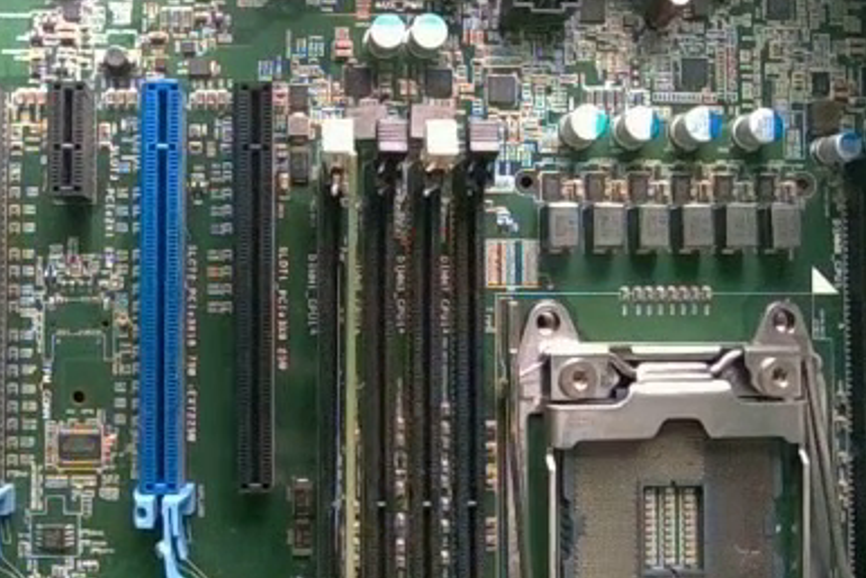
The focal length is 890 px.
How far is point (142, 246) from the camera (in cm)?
19.8
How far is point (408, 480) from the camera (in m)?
0.202
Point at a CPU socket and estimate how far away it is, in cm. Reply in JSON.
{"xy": [666, 513], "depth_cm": 20.3}
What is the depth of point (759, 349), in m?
0.203
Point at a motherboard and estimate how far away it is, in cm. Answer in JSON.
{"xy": [73, 333], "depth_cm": 20.3}
